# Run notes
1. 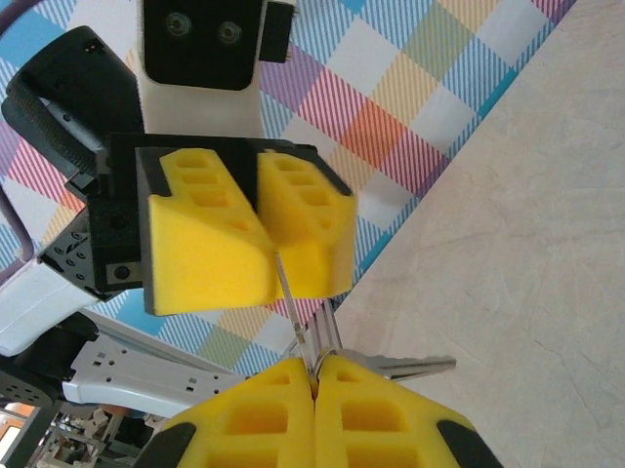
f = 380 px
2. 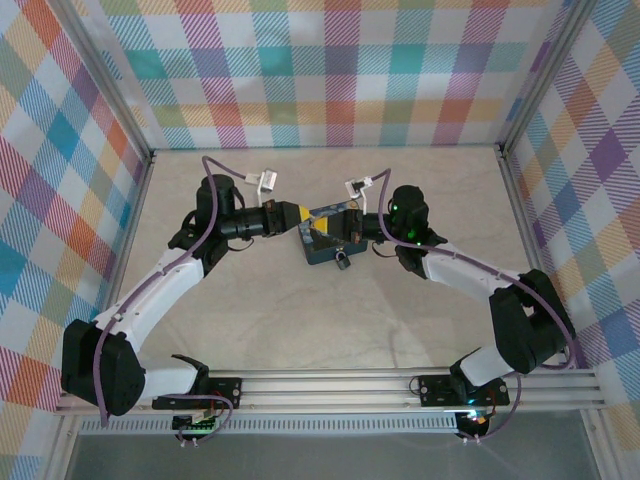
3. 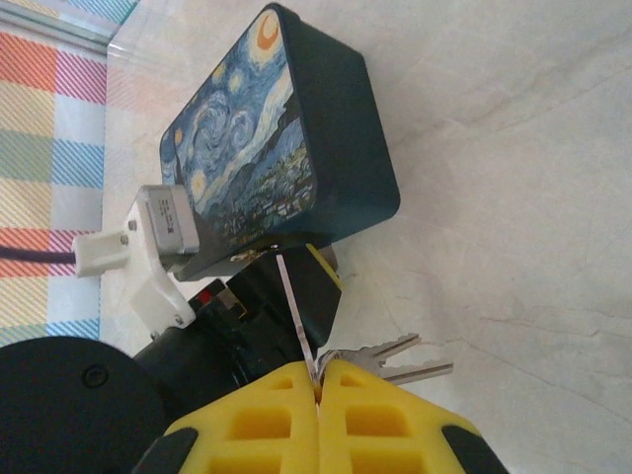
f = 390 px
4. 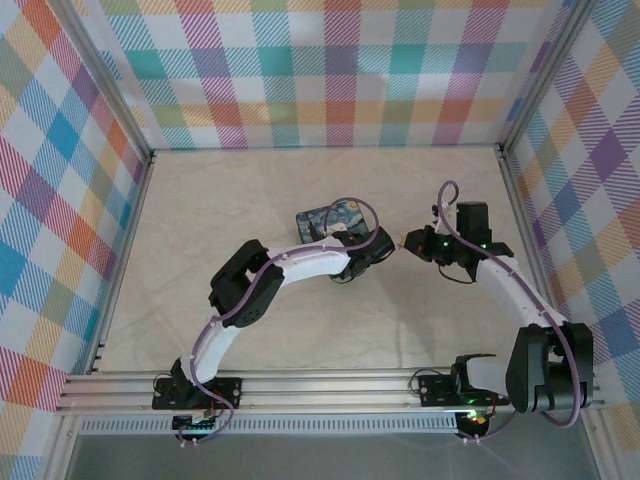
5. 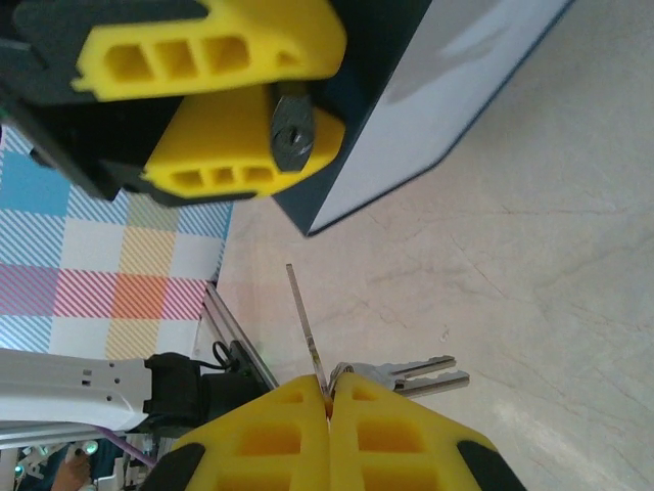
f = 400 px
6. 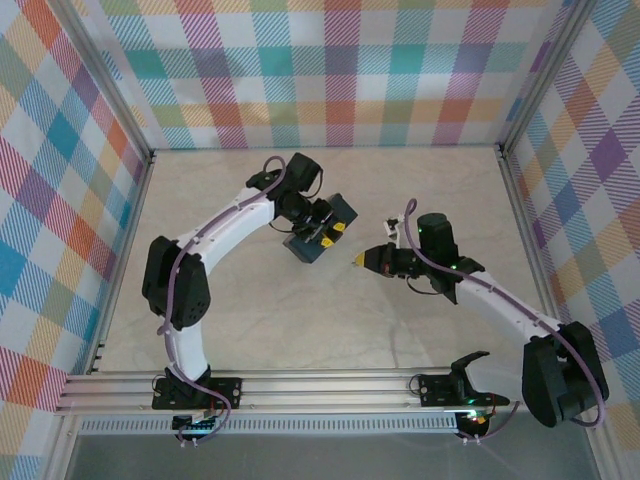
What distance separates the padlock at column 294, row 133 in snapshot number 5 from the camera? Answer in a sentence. The camera is 0.111 m from the padlock at column 294, row 133 in snapshot number 5.
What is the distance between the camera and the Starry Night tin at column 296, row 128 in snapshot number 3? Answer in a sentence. I'd estimate 0.199 m.
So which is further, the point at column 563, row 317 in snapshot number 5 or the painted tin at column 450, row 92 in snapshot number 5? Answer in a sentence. It would be the point at column 563, row 317 in snapshot number 5.
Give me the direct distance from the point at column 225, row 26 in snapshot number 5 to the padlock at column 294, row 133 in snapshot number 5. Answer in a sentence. It's about 0.032 m.
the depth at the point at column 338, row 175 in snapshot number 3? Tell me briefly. Somewhere near 0.198 m.
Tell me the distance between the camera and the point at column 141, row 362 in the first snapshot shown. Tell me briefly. 0.424 m, roughly.
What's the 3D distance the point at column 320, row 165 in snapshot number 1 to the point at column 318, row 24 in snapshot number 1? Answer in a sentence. They're about 0.536 m apart.
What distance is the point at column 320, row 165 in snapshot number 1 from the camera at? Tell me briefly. 0.145 m from the camera.
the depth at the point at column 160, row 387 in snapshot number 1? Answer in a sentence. It's roughly 0.411 m from the lens.
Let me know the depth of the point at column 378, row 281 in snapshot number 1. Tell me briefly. Depth: 0.635 m.
